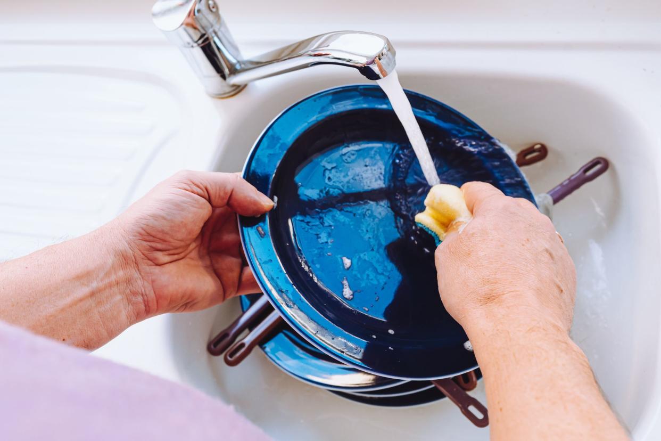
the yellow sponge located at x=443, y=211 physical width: 0.050 m
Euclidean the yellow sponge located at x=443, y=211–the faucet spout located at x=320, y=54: 0.181 m
